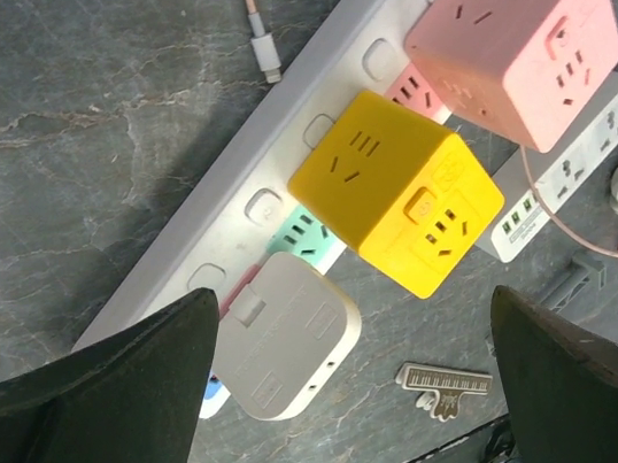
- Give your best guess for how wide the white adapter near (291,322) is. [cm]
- 5.7 cm
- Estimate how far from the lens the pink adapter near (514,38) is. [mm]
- 186 mm
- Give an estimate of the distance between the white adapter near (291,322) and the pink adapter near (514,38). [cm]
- 14.6 cm
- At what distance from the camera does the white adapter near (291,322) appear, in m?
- 0.219 m
